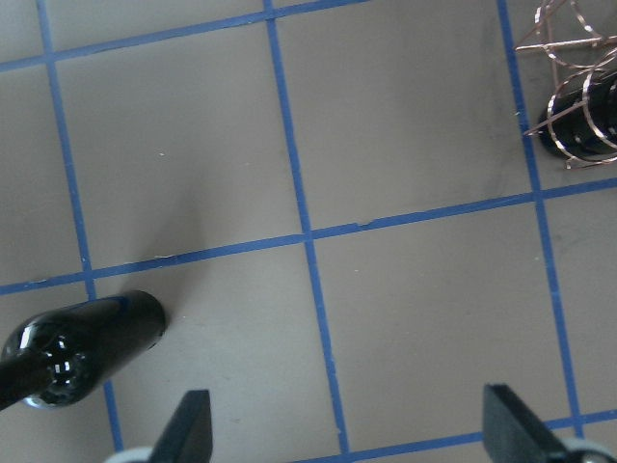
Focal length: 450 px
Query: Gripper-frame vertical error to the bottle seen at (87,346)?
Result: Down by 3.8 cm.
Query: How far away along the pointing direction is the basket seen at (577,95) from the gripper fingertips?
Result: 27.6 cm.
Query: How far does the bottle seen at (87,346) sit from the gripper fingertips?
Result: 23.5 cm.
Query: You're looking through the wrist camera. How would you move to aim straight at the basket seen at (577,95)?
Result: Right by 24.1 cm, then up by 16.2 cm.
